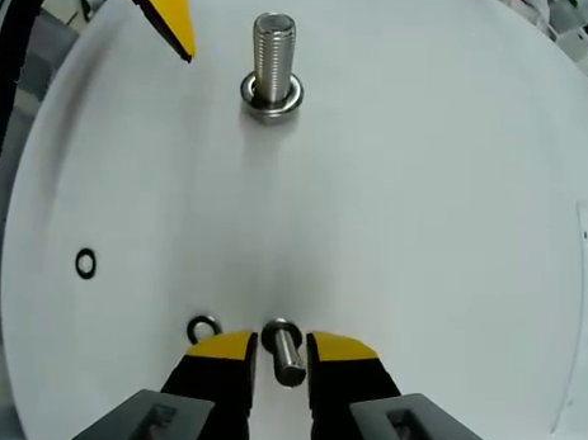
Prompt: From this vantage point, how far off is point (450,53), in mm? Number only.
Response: 197

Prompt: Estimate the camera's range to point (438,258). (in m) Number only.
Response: 0.150

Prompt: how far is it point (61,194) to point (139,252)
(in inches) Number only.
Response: 3.2

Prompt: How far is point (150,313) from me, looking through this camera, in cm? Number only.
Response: 12.7

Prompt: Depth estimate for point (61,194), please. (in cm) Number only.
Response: 13.4

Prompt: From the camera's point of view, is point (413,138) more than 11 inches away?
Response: No

